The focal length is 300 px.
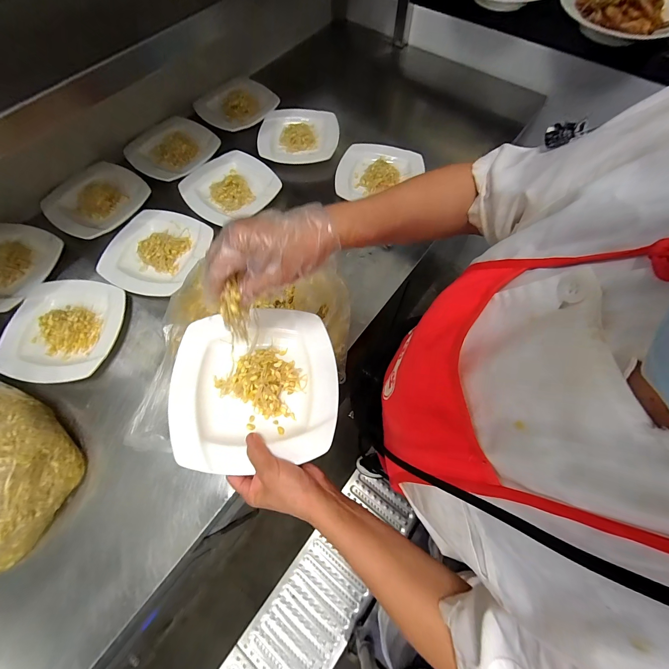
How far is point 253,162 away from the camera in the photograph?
0.712 meters

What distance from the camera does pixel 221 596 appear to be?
991mm

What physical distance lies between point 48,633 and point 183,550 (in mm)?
178

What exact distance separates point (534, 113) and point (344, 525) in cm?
110.5

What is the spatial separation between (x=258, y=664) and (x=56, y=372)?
1.058 meters

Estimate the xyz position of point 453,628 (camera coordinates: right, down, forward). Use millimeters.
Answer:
(102, 252, 258)

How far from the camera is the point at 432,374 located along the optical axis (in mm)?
253

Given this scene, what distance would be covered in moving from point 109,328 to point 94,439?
0.197 m

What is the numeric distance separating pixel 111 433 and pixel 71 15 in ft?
2.189

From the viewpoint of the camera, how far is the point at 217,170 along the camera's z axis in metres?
0.709

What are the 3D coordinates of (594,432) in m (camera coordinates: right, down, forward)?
(0.140, 0.052, 0.162)

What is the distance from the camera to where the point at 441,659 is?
0.897 feet

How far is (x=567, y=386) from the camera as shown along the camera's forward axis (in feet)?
0.580

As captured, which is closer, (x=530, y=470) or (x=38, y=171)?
(x=530, y=470)

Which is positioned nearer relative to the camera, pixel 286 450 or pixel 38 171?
pixel 286 450

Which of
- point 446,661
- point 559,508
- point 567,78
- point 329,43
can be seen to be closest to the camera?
point 559,508

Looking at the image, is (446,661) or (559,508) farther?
(446,661)

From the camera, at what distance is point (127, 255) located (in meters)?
0.610

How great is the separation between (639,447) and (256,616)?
1.251 metres

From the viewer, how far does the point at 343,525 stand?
1.038 ft

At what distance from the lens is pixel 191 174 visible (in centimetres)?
69.8

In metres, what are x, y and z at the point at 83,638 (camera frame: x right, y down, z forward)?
(-0.335, 0.406, 0.403)

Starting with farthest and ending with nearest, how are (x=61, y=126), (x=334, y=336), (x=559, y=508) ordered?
(x=61, y=126), (x=334, y=336), (x=559, y=508)
